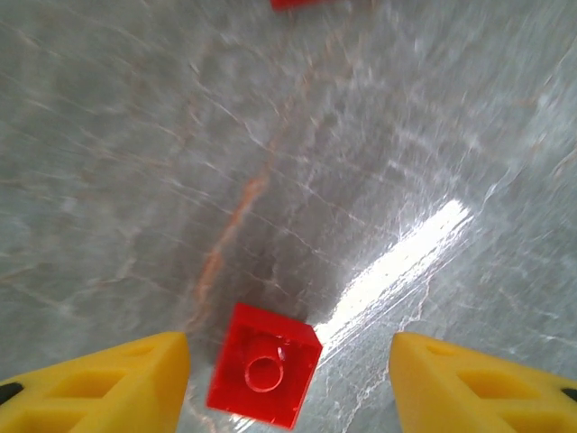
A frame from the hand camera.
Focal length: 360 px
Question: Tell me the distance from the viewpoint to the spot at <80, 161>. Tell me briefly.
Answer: Approximately 0.130 m.

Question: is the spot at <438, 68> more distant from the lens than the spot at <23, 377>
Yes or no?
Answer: Yes

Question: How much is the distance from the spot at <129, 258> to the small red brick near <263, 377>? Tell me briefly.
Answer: 0.066 m

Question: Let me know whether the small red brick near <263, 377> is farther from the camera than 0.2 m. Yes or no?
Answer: No

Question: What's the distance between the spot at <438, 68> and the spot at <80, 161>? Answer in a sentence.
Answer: I get 0.144 m.

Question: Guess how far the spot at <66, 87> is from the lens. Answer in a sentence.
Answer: The camera is 0.128 m from the spot at <66, 87>.

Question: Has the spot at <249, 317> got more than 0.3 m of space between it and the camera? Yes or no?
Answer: No

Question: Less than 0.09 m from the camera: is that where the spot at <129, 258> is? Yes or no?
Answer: No

